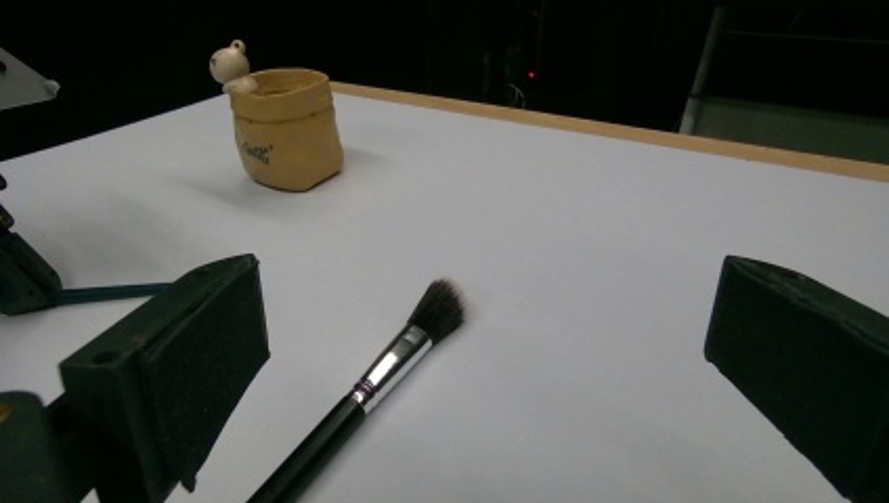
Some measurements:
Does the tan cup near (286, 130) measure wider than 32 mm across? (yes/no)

Yes.

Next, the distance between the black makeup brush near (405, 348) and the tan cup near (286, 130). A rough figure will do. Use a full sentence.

The 3D distance between the black makeup brush near (405, 348) and the tan cup near (286, 130) comes to 208 mm.

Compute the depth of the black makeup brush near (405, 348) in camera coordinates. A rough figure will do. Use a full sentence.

The camera is separated from the black makeup brush near (405, 348) by 202 mm.

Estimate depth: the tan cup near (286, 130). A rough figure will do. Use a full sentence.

The tan cup near (286, 130) is at a depth of 330 mm.

